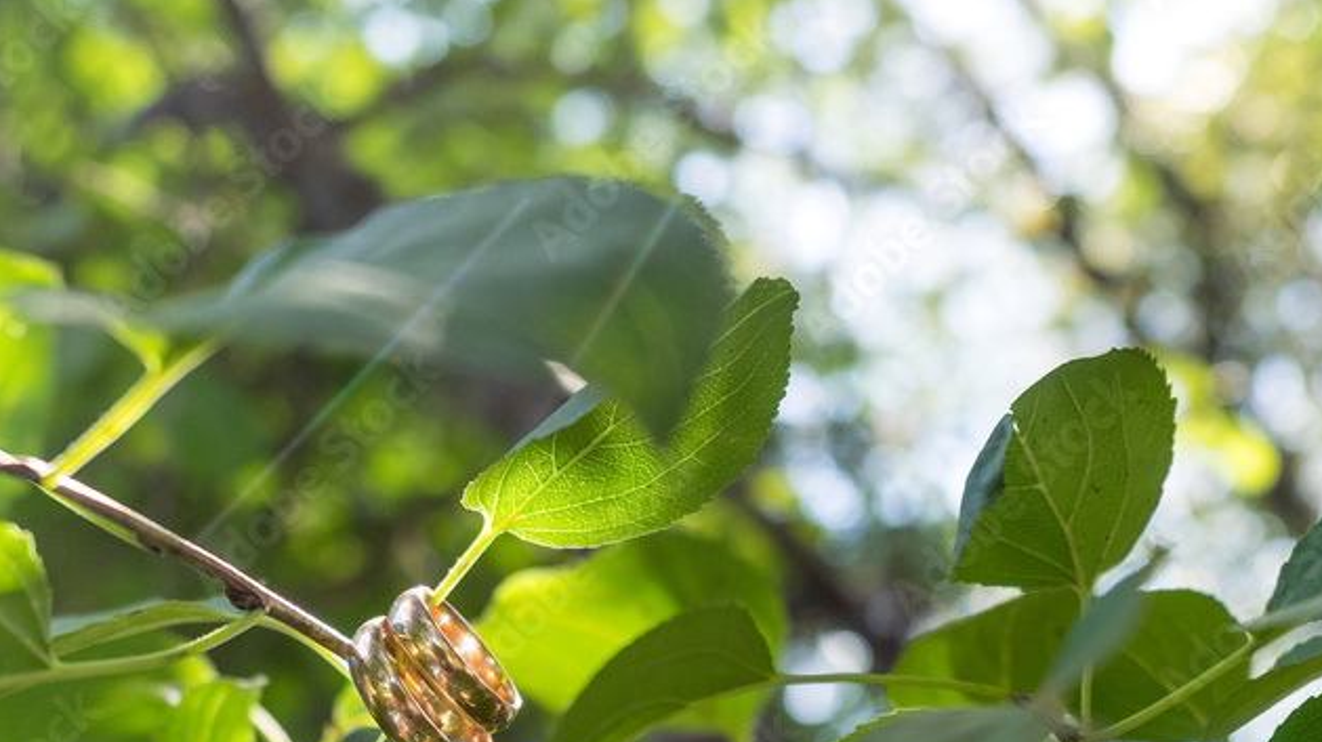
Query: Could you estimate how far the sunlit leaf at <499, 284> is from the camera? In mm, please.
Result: 140 mm
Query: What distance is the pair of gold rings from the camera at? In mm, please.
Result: 192 mm
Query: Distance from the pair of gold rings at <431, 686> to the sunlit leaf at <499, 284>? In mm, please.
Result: 64 mm
